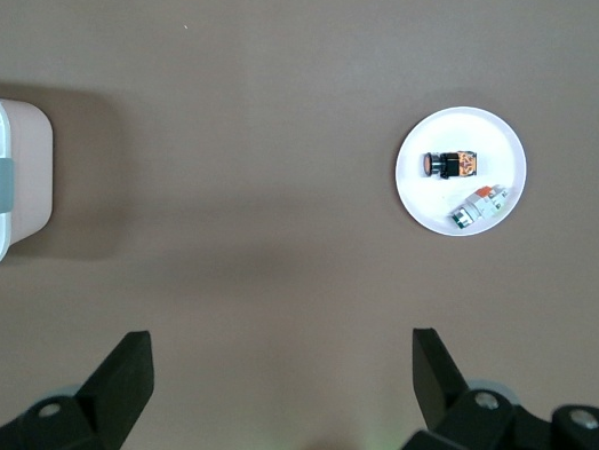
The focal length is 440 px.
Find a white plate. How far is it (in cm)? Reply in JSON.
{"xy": [462, 128], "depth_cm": 62.7}
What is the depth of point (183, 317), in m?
0.685
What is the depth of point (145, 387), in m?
0.143
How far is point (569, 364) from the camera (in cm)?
67.1
